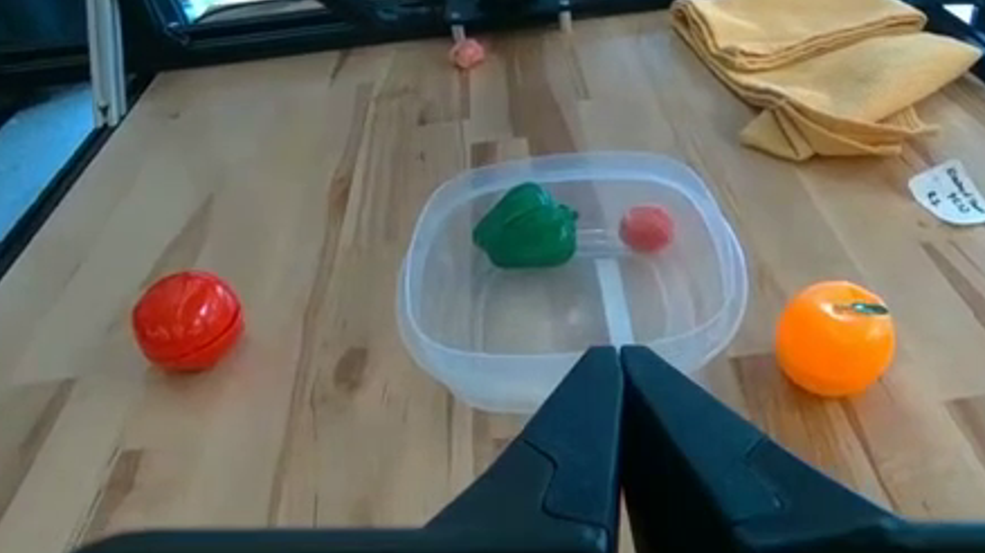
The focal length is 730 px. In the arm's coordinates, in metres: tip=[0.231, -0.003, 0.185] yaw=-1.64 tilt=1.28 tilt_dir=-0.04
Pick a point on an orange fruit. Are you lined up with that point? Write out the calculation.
Orange fruit: pixel (837, 338)
Spot straight below the gripper: below the picture
Gap right in the picture ≈ 0.105 m
Gap up in the picture ≈ 0.161 m
Picture right, in the arm's axes = (cos(yaw), sin(yaw)) = (cos(-1.64), sin(-1.64)) = (-0.069, -0.998)
Picture up, in the arm's axes = (-sin(yaw), cos(yaw)) = (0.998, -0.069)
Move = gap right × picture right + gap up × picture up = 0.105 × (-0.069, -0.998) + 0.161 × (0.998, -0.069) = (0.153, -0.116) m
Target = tip + move = (0.231, -0.003) + (0.153, -0.116) = (0.384, -0.119) m
Length of the move = √(0.153² + (-0.116)²) = 0.192 m
Lined up (within 0.02 m)? 0.192 ≥ 0.02, so no
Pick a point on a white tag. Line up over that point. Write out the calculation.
White tag: pixel (956, 194)
Spot straight below the gripper: below the picture
Gap right in the picture ≈ 0.234 m
Gap up in the picture ≈ 0.318 m
Picture right, in the arm's axes = (cos(yaw), sin(yaw)) = (cos(-1.64), sin(-1.64)) = (-0.069, -0.998)
Picture up, in the arm's axes = (-sin(yaw), cos(yaw)) = (0.998, -0.069)
Move = gap right × picture right + gap up × picture up = 0.234 × (-0.069, -0.998) + 0.318 × (0.998, -0.069) = (0.301, -0.255) m
Target = tip + move = (0.231, -0.003) + (0.301, -0.255) = (0.532, -0.258) m
Length of the move = √(0.301² + (-0.255)²) = 0.394 m
Lined up already (within 0.02 m)? 0.394 ≥ 0.02, so no
